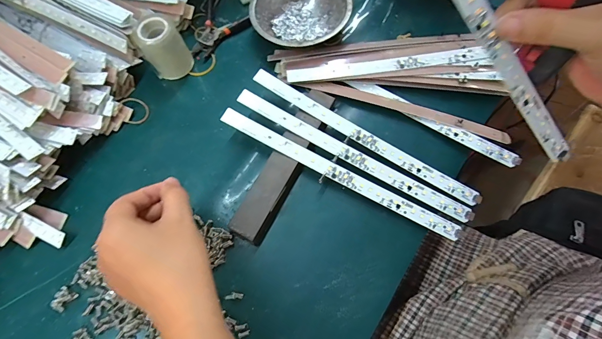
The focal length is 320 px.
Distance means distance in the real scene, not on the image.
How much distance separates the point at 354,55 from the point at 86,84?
325 mm

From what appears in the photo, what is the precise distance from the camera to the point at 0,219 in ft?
1.099

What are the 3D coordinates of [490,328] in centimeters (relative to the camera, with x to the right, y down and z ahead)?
(18.6, 15.7, 31.3)

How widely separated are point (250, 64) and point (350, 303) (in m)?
0.316

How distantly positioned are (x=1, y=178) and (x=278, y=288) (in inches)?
11.62

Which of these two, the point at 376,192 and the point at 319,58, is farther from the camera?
the point at 319,58

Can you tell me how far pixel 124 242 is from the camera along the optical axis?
0.754 feet

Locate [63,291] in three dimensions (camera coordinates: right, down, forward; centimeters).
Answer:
(-24.3, 12.5, 32.4)

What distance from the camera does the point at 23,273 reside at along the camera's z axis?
33.6cm

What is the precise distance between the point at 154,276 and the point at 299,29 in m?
0.352

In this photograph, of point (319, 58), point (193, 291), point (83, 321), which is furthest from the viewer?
point (319, 58)

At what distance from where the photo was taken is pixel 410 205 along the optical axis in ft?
1.117

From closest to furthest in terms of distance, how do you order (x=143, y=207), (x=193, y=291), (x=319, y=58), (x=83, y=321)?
(x=193, y=291) < (x=143, y=207) < (x=83, y=321) < (x=319, y=58)

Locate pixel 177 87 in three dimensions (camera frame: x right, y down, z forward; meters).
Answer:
(-0.162, -0.108, 0.419)

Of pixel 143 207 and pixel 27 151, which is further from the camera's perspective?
pixel 27 151

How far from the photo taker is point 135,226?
0.783 ft

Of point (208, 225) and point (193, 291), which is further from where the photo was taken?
point (208, 225)

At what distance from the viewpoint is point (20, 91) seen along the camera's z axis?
320 millimetres

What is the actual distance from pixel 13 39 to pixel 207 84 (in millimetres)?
213

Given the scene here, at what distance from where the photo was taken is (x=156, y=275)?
226 millimetres

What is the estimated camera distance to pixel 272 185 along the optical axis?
1.129ft

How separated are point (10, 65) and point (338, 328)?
0.434 m

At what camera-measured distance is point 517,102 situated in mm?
246
